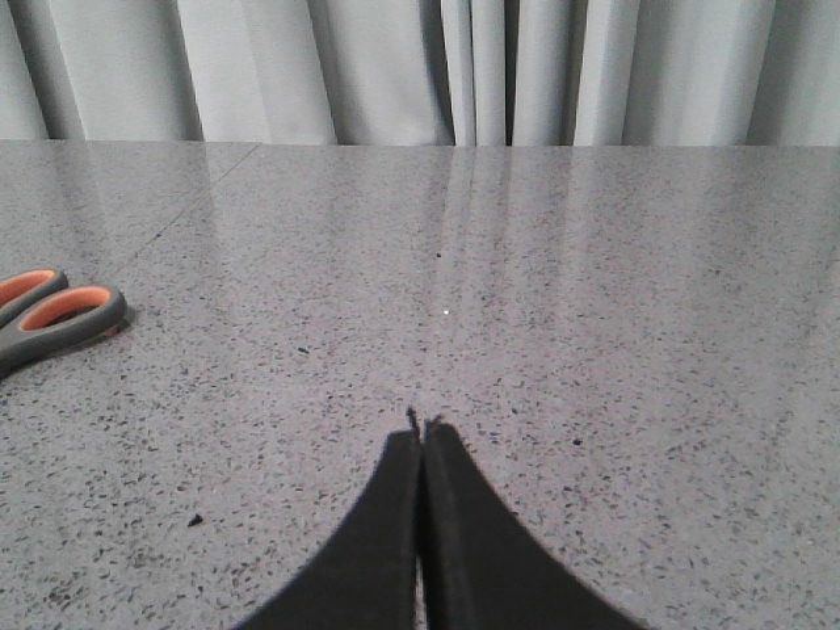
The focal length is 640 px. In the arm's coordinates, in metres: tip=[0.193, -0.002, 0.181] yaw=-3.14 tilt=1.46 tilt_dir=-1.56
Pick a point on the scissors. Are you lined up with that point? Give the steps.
Scissors: at (47, 318)
Going straight down, the gripper lands: below the image
Error right in the image ~ -0.179 m
Error up in the image ~ 0.181 m
Image right, in the arm's axes = (cos(yaw), sin(yaw)) = (cos(-3.14), sin(-3.14)) = (-1.000, -0.002)
Image up, in the arm's axes = (-sin(yaw), cos(yaw)) = (0.002, -1.000)
Move = error right * image right + error up * image up = -0.179 * (-1.000, -0.002) + 0.181 * (0.002, -1.000) = (0.179, -0.181) m
New position = tip + move = (0.193, -0.002) + (0.179, -0.181) = (0.372, -0.183) m
Distance to move = sqrt(0.179**2 + (-0.181)**2) = 0.255 m
Lined up (within 0.02 m)? 0.255 >= 0.02, so no
